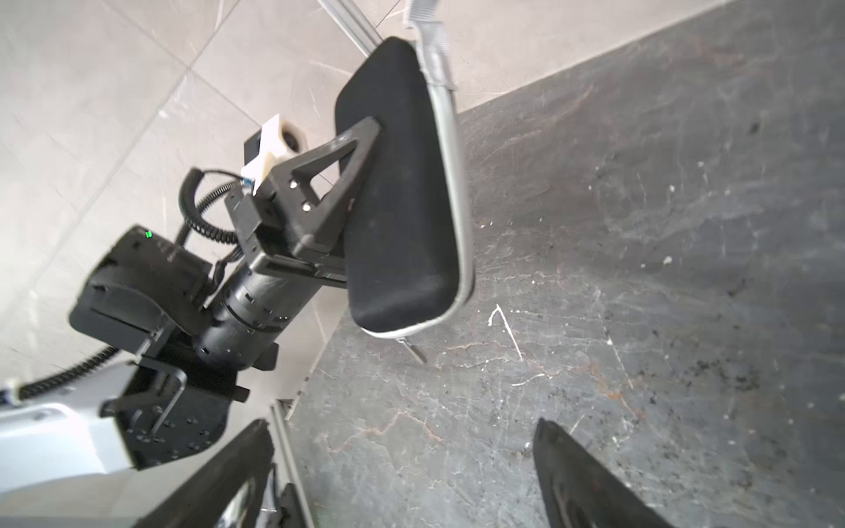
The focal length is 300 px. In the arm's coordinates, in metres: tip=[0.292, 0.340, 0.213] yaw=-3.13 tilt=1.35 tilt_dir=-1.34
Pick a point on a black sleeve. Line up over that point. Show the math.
Black sleeve: pixel (398, 205)
Going straight down, the gripper lands at: (618, 517)
Offset right in the picture: about 0.006 m, after correcting for the viewing angle (in raw pixels, the point is left of the landing spot)
Offset up in the picture: about 0.099 m
Picture right, in the arm's axes = (cos(yaw), sin(yaw)) = (cos(-3.13), sin(-3.13)) = (-1.000, -0.012)
Picture up, in the arm's axes = (-sin(yaw), cos(yaw)) = (0.012, -1.000)
Move = offset right * picture right + offset up * picture up = 0.006 * (-1.000, -0.012) + 0.099 * (0.012, -1.000) = (-0.005, -0.099) m
Target = tip + move = (0.292, 0.340) + (-0.005, -0.099) = (0.287, 0.241) m
Distance to move = sqrt((-0.005)^2 + (-0.099)^2) = 0.099 m
Lined up to begin with (within 0.02 m)? 0.099 >= 0.02, so no
